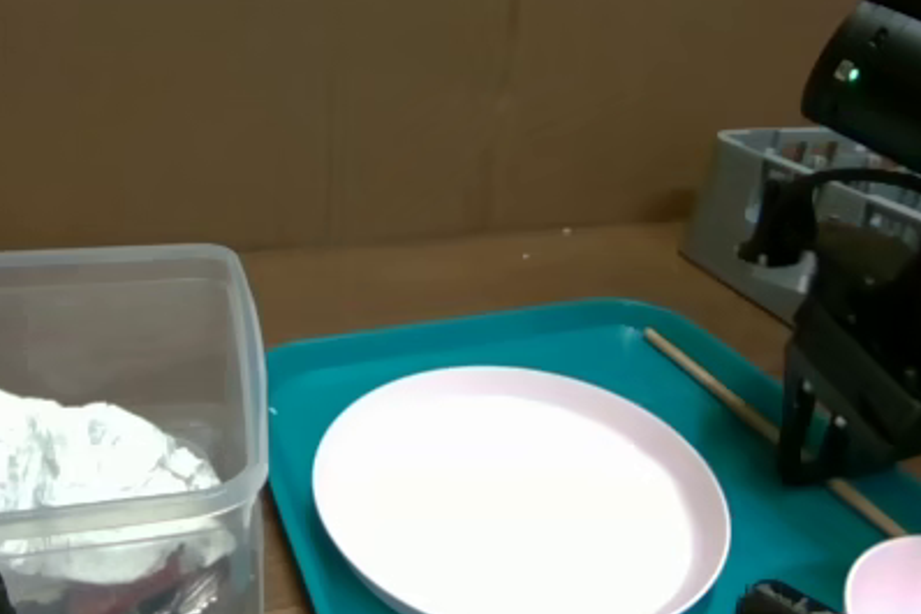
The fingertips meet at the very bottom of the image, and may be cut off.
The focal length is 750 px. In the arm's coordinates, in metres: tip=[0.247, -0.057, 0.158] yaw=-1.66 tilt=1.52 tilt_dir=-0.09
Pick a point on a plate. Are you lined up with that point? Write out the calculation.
Plate: at (521, 506)
Spot straight below the gripper: below the image
Offset right in the image ≈ 0.076 m
Offset up in the image ≈ 0.208 m
Image right, in the arm's axes = (cos(yaw), sin(yaw)) = (cos(-1.66), sin(-1.66)) = (-0.089, -0.996)
Image up, in the arm's axes = (-sin(yaw), cos(yaw)) = (0.996, -0.089)
Move = offset right · image right + offset up · image up = 0.076 · (-0.089, -0.996) + 0.208 · (0.996, -0.089) = (0.200, -0.094) m
Goal = tip + move = (0.247, -0.057) + (0.200, -0.094) = (0.447, -0.151) m
Length of the move = √(0.200² + (-0.094)²) = 0.221 m
Lined up (within 0.02 m)? 0.221 ≥ 0.02, so no
